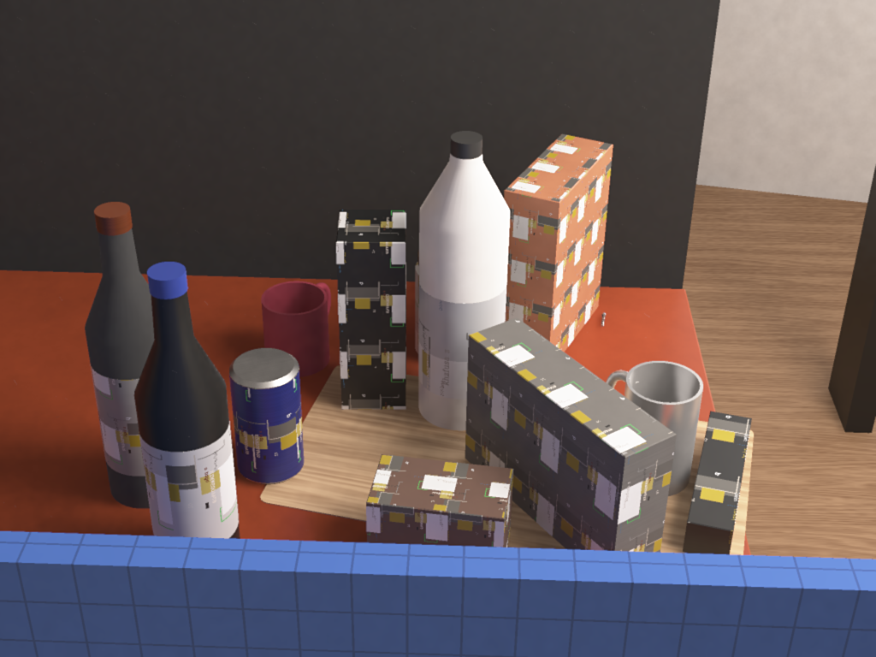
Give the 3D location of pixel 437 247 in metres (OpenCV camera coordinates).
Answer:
(0.000, -0.077, 1.240)

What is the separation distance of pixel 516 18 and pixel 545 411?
55.2cm

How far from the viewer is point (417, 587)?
568mm

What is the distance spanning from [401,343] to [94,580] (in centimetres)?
77.3

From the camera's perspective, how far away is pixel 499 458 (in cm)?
124.8

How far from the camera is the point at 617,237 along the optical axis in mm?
1646

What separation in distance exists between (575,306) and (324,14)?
44.7 cm

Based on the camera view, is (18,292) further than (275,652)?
Yes

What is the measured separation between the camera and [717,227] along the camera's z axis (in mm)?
3629

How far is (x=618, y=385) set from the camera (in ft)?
4.663

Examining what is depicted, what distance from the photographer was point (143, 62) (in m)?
1.542

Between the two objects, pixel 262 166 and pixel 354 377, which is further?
pixel 262 166

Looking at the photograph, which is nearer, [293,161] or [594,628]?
[594,628]

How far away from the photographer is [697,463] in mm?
1305

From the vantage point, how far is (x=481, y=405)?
124.7 centimetres

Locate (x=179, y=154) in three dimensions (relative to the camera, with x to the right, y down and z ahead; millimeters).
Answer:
(-321, -216, 1605)

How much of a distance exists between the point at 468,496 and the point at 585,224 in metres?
0.413
